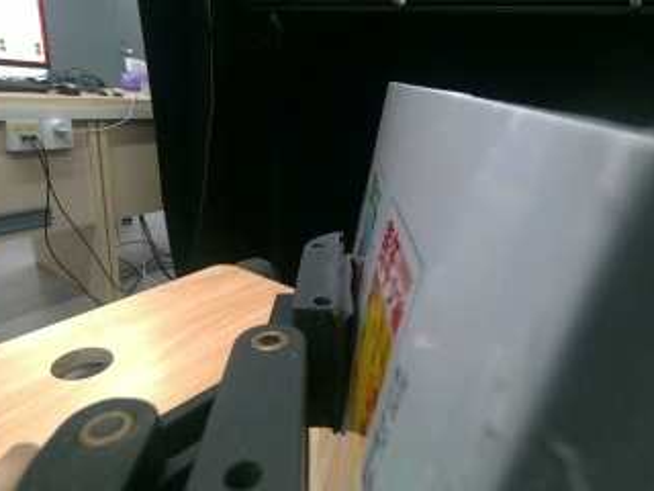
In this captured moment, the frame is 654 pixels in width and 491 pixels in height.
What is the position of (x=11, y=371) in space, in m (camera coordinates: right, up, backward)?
(-0.276, -0.110, -0.395)

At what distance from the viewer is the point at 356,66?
123.6 centimetres

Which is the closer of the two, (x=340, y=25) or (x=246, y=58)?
(x=340, y=25)

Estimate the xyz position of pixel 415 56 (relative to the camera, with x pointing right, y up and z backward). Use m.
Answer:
(0.222, 0.472, -1.096)

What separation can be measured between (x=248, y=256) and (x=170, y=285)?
1.141 meters

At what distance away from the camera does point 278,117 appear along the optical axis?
1521 mm

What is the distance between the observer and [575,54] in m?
0.881

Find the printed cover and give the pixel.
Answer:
(383, 338)

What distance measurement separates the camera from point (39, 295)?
171.0cm

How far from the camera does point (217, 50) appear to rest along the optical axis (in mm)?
1363

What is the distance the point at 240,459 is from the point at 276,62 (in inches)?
60.32

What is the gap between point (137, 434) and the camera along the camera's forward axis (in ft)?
0.211

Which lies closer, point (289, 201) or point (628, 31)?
point (628, 31)

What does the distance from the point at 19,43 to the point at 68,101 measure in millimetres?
391

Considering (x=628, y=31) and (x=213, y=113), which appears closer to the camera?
(x=628, y=31)

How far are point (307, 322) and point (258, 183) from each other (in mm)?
1549

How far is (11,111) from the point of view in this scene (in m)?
1.256

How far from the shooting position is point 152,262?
200.1 cm
